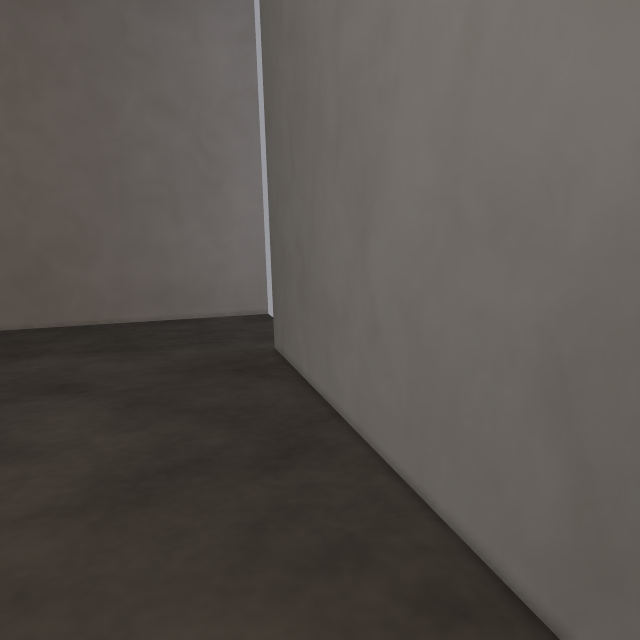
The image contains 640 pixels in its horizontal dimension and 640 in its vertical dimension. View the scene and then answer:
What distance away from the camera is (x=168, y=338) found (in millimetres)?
3866

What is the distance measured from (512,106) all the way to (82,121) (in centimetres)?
459.0

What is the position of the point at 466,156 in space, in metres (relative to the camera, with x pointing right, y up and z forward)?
(0.282, 0.315, 1.001)

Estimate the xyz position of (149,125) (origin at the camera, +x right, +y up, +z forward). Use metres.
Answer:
(-1.532, 1.748, 4.667)

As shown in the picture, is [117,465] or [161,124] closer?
[117,465]

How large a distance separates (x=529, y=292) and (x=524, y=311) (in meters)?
0.034

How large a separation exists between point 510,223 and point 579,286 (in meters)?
0.191

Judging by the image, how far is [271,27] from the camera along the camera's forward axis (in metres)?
2.777

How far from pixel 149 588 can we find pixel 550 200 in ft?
3.232

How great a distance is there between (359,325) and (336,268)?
0.991 ft

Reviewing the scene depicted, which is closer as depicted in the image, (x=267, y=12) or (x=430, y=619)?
(x=430, y=619)

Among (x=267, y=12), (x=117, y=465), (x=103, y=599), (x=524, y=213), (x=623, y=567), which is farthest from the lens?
(x=267, y=12)

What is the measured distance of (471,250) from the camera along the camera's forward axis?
3.298 ft

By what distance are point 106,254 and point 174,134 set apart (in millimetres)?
1254

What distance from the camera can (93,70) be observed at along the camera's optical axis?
449.9 centimetres

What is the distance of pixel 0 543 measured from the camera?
1.160 meters

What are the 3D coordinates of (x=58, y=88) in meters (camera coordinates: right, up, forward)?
(-2.240, 1.983, 4.448)

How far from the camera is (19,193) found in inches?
176.04

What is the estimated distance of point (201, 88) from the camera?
4.739 metres

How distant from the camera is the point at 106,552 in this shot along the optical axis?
1.112 m

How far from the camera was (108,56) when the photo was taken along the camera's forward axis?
451.5 centimetres

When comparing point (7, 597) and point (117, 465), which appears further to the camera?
point (117, 465)

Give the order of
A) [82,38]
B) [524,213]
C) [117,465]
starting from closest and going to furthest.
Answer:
[524,213] < [117,465] < [82,38]
